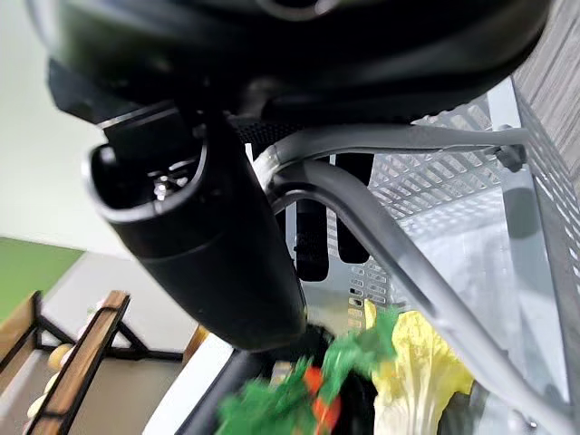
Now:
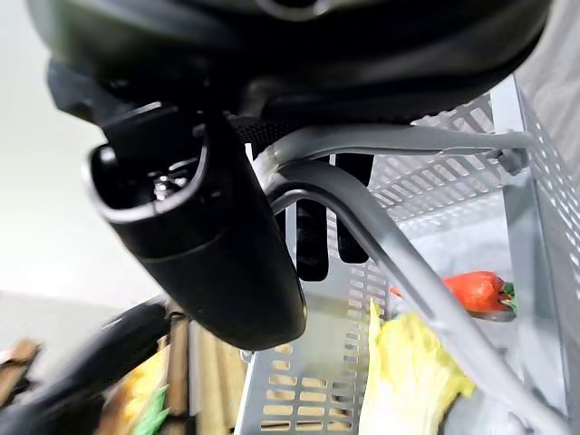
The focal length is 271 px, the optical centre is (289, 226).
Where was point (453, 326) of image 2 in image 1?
moved
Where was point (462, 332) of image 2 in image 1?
moved
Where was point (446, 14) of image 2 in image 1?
on the gripper
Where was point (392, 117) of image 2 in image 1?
on the gripper
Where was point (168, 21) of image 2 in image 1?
on the gripper
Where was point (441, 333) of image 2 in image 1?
moved
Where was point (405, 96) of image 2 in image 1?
on the gripper
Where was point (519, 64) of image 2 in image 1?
on the gripper
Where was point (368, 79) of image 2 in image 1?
on the gripper
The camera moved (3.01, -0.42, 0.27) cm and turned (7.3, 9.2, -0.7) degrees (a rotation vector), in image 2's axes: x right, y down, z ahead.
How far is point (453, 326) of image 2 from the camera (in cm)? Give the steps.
Match in image 1: it moved, so can't triangulate
Depth ≈ 9.2 cm
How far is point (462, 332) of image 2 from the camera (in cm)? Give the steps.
Match in image 1: it moved, so can't triangulate
Depth ≈ 9.3 cm
